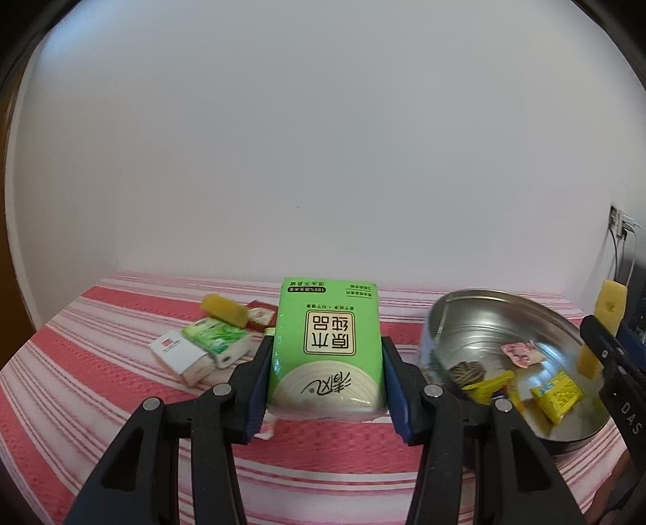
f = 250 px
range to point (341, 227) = 41.6 cm.
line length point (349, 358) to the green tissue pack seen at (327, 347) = 1.0 cm.
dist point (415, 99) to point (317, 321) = 39.4 cm.
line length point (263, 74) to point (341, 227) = 30.3 cm.
